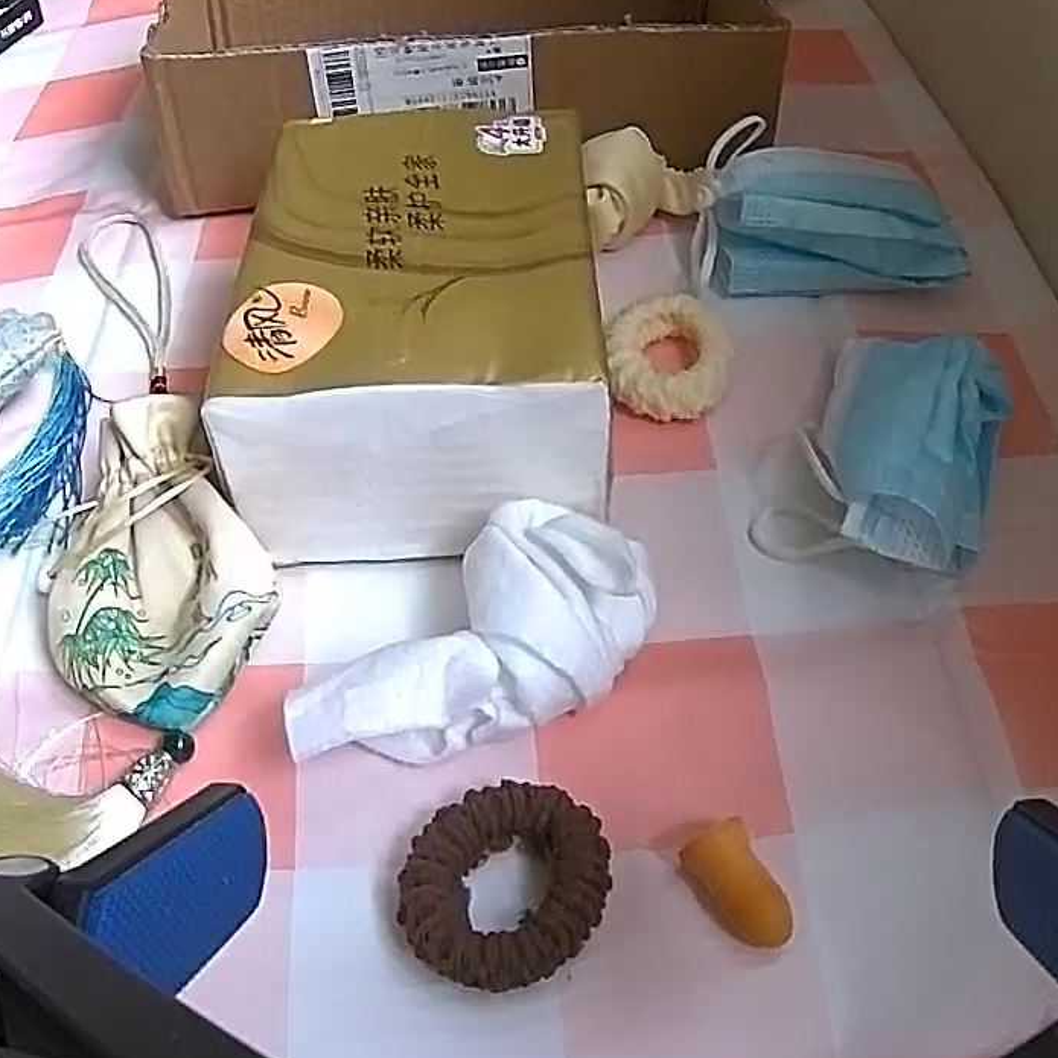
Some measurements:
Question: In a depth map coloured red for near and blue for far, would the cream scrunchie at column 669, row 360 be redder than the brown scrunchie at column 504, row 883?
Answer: No.

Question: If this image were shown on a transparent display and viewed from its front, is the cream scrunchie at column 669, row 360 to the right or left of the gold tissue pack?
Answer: Right.

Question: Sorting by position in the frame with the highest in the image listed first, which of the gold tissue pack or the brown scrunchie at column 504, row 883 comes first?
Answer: The gold tissue pack.

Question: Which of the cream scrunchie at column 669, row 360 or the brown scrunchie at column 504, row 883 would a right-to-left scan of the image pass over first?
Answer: The cream scrunchie.

